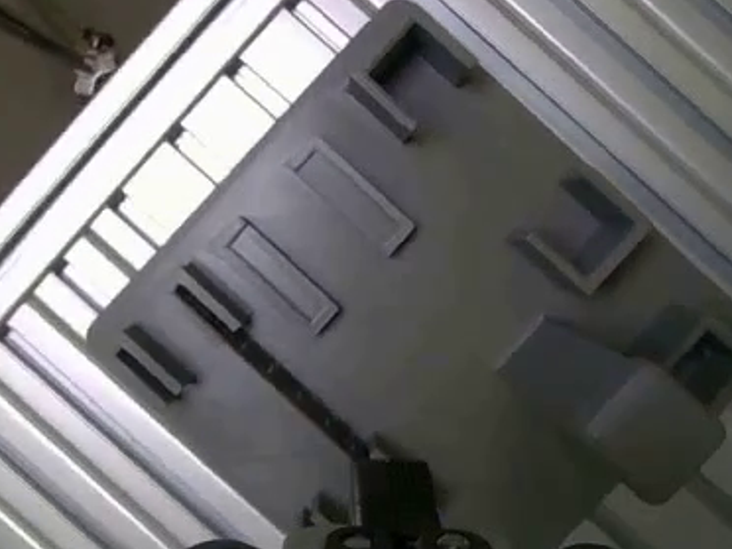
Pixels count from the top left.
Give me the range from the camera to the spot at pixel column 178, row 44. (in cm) 33.7 centimetres
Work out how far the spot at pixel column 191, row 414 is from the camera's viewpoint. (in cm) 33.9 centimetres
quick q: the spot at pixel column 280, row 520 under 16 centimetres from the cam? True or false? false
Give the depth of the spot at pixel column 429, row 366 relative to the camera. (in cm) 34.1 centimetres
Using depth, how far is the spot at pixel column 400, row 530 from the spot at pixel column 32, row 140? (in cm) 110.7 centimetres
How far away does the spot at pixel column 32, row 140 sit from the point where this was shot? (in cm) 109.6 centimetres
